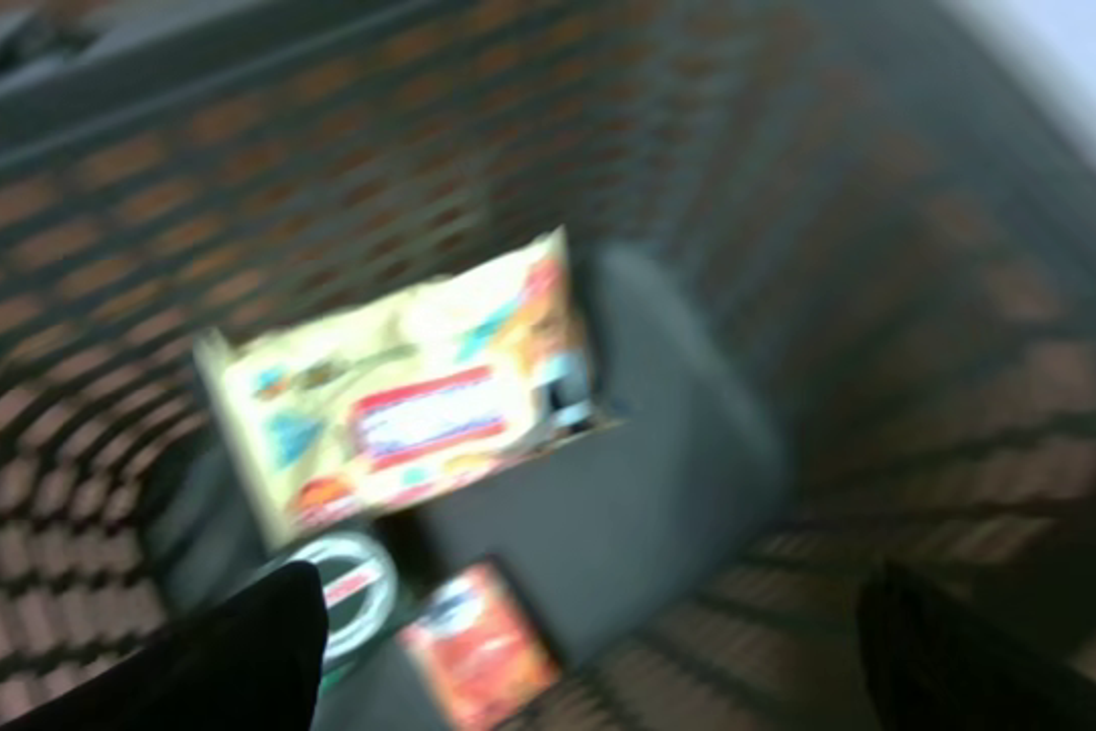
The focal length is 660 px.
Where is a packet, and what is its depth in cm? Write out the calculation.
Location: (471, 642)
Opposite edges: (428, 680), (526, 619)
Size in pixels = √((526 − 428)² + (680 − 619)²) = 115 px
True size ≈ 5.8 cm
Distance from the camera = focal length × true size / size in pixels = 660 × 5.8 / 115 = 33.3 cm
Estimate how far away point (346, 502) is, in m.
0.36
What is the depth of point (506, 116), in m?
0.30
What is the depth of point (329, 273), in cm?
32.6
